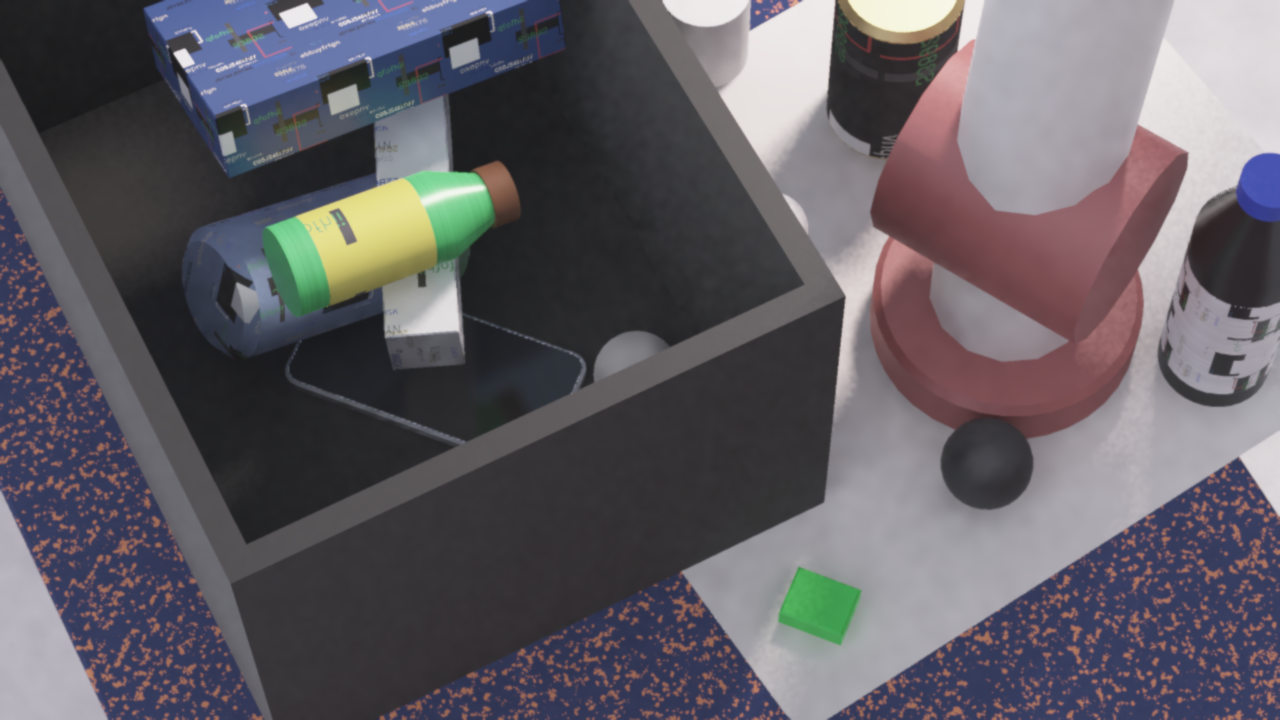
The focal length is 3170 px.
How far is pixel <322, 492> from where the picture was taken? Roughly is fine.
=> 1.6 meters.
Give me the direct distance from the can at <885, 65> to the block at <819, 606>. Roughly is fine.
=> 0.3 meters.
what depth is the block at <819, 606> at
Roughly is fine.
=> 1.6 meters.
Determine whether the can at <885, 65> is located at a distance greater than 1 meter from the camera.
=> Yes.
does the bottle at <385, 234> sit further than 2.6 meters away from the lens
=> No.
